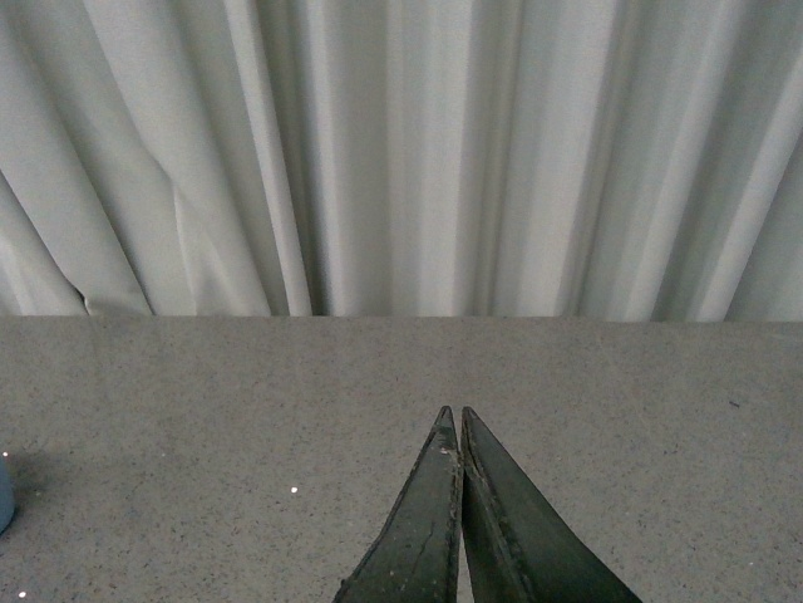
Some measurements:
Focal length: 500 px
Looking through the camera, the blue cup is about 38.5 cm away.
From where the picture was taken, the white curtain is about 59.3 cm away.
